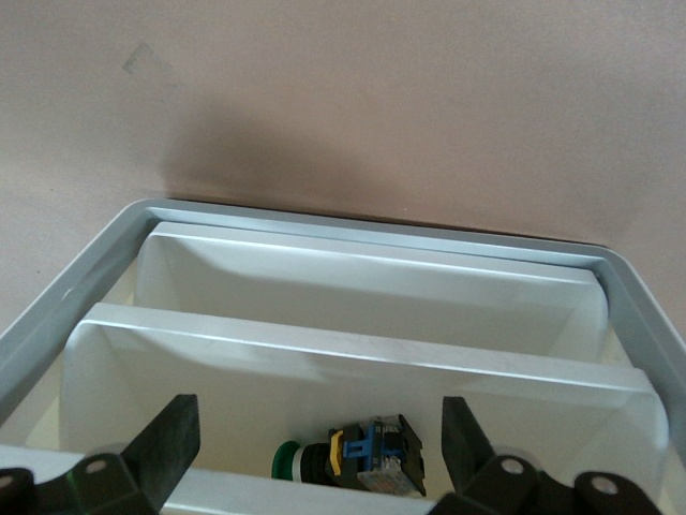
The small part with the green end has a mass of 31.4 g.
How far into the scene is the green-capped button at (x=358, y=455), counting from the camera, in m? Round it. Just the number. 0.21
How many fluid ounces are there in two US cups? There are 16 US fluid ounces in two US cups.
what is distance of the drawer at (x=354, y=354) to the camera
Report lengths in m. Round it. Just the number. 0.18
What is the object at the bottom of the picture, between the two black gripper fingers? A push button switch
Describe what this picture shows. A push button with a green cap lies in a white compartment of a grey-framed storage unit, with two black gripper fingers on either side of it.
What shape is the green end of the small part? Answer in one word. Round
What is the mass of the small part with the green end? Its mass is 31.4 g.
